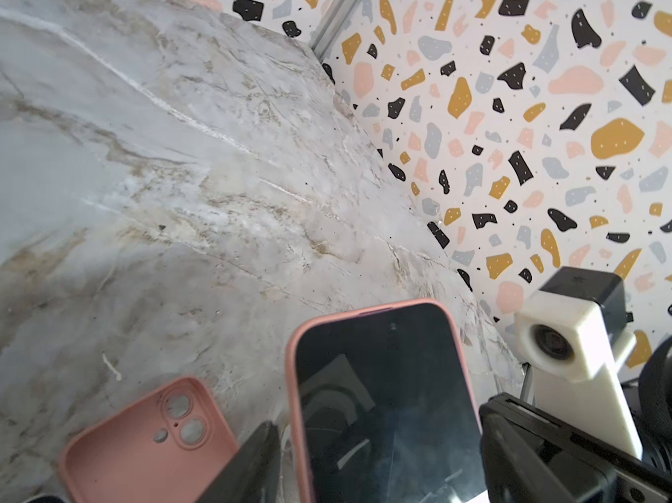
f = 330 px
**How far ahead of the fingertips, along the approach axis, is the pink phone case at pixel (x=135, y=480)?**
The pink phone case at pixel (x=135, y=480) is 2.0 in ahead.

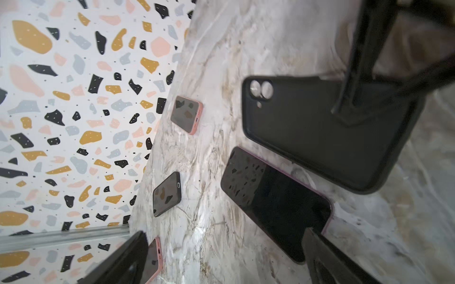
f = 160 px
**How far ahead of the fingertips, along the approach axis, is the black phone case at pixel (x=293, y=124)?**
The black phone case at pixel (x=293, y=124) is 3.8 in ahead.

